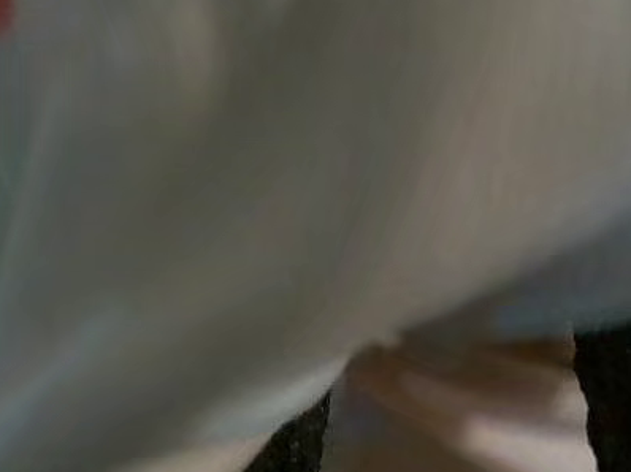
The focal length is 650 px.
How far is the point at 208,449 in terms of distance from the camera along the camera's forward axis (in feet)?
0.23

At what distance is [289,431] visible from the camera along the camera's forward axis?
2.94 inches

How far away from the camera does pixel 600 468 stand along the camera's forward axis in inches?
3.16

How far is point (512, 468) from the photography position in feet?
0.33

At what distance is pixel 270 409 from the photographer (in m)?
0.07

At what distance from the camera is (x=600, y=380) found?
7.9cm
